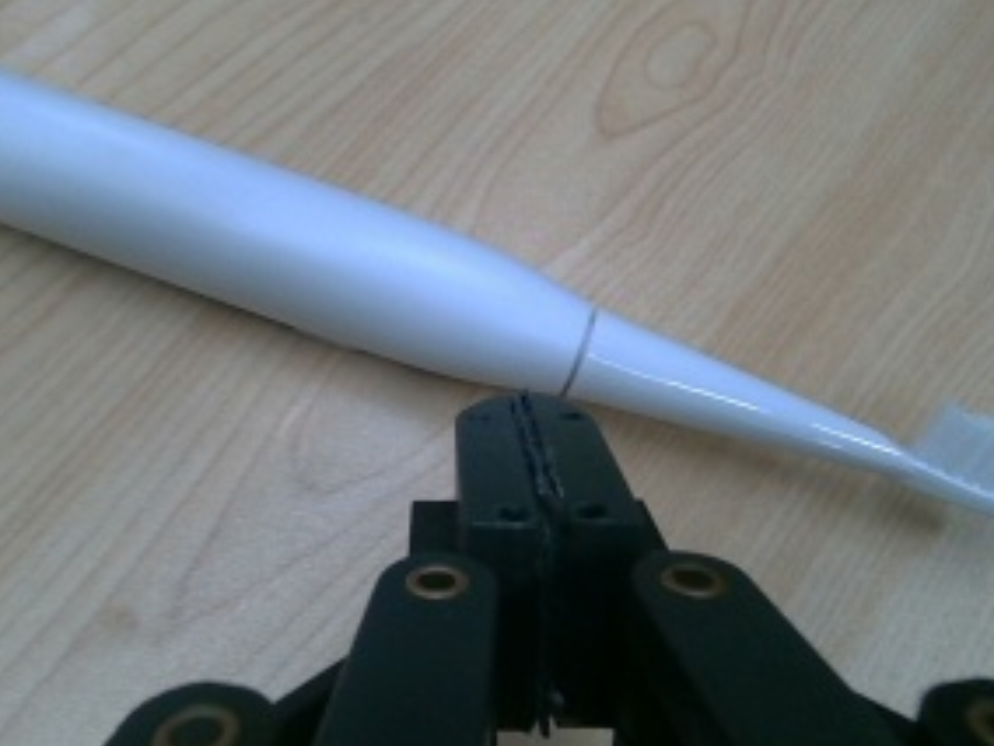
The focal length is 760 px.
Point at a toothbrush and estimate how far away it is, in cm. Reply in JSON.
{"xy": [222, 236], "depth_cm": 12.4}
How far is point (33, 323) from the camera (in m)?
0.134
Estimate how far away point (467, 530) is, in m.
0.078
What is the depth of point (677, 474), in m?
0.133
